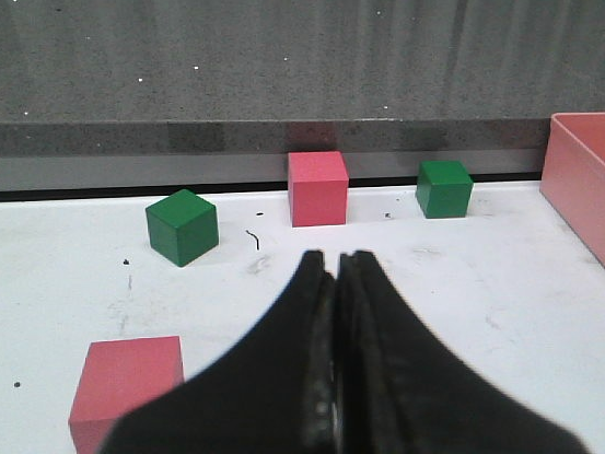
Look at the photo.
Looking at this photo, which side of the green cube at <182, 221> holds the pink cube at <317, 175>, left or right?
right
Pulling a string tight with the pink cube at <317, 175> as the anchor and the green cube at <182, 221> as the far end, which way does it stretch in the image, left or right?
left
